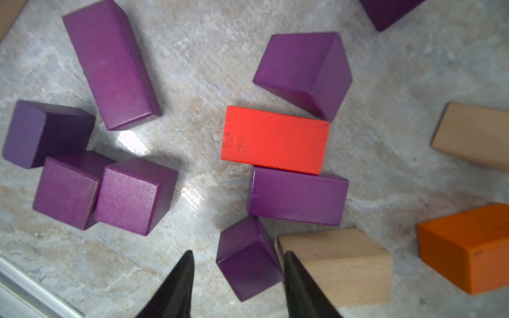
Operator: Checking: how far is the orange block at <267, 139> from the tan block at <347, 262>? A rough figure will do. Spell it out.
Robot: eight centimetres
Operator: how long is the thing, the orange block at <267, 139>
A rough figure will do. Spell it out.
Robot: six centimetres
Operator: What distance separates the orange block at <267, 139> from the camera? A rough figure will do. Spell it out.
Robot: ten centimetres
